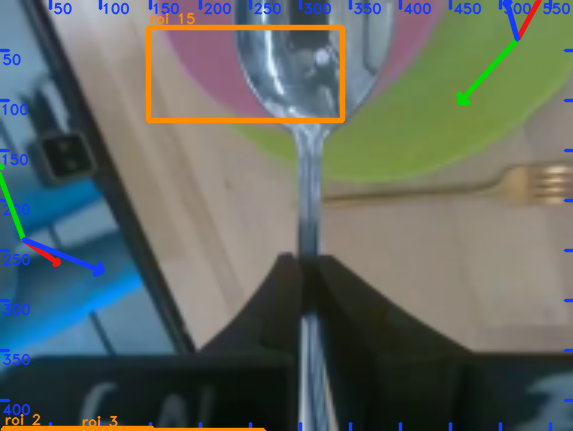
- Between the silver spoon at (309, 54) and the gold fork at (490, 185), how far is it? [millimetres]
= 178
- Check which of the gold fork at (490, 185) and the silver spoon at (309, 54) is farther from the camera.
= gold fork
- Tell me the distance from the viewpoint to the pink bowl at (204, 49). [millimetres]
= 211
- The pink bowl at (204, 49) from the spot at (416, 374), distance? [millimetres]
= 207
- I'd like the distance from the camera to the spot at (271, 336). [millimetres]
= 63
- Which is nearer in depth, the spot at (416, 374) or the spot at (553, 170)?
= spot at (416, 374)
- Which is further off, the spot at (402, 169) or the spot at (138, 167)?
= spot at (138, 167)
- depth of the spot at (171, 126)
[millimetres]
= 322
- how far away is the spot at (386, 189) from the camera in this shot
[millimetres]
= 262
